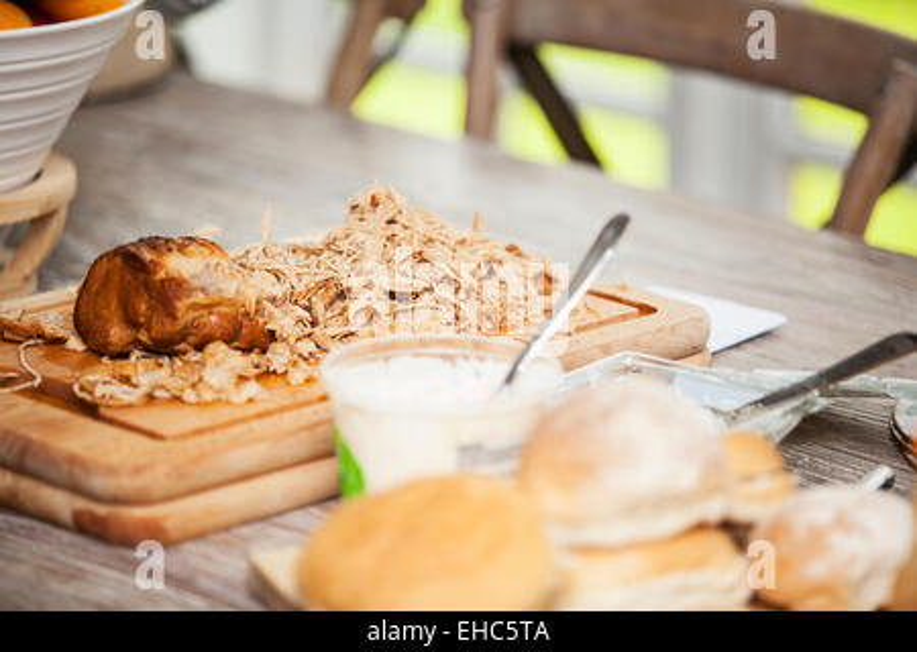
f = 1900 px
Query: Which is nearer to the camera, would you say: the spoon handle located at (573, 290) or the floured bread roll located at (430, 551)?
Result: The floured bread roll
